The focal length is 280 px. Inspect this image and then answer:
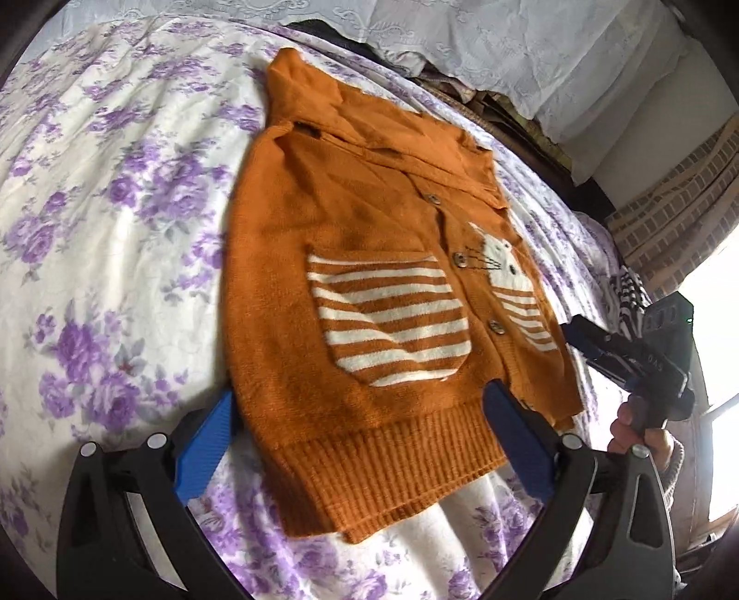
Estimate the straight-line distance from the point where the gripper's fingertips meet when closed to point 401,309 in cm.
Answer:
3.9

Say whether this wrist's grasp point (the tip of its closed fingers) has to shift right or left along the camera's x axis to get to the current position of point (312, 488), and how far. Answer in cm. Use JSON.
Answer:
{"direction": "left", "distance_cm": 1.8}

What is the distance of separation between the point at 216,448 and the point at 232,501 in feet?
0.072

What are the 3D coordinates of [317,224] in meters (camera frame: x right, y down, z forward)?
(-0.026, -0.042, 0.147)

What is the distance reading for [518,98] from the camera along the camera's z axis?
462 millimetres

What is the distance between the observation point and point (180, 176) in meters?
0.106

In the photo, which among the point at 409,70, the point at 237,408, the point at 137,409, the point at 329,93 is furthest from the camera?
the point at 409,70

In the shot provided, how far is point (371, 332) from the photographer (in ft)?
0.434

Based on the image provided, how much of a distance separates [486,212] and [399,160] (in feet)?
0.372

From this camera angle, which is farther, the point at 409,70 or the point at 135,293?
the point at 409,70

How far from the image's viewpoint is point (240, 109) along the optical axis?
0.522 ft

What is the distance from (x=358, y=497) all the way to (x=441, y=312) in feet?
0.333

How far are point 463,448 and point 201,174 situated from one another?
0.186 m

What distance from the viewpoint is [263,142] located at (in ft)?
0.479

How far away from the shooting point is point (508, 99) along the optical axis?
19.10 inches

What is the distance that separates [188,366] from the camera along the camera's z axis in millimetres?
85

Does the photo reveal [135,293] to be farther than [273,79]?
No

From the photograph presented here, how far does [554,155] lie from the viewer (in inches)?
25.34

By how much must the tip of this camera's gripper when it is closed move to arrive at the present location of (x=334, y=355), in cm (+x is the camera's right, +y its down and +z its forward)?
(-1.3, -1.3, -1.2)

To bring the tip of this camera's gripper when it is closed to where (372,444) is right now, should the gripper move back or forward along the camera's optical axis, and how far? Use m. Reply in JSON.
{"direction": "back", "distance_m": 0.028}

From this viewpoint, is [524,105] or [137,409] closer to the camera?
[137,409]

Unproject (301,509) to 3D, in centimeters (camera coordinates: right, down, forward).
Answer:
(-2.2, 7.3, 8.0)

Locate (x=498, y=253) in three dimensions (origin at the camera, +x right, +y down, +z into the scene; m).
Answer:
(0.116, -0.044, 0.225)

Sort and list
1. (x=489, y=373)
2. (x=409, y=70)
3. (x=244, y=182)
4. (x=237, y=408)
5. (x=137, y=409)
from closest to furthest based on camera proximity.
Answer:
(x=137, y=409), (x=237, y=408), (x=244, y=182), (x=489, y=373), (x=409, y=70)

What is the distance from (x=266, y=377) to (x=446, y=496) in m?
0.106

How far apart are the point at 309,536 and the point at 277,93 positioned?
0.954ft

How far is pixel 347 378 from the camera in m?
0.116
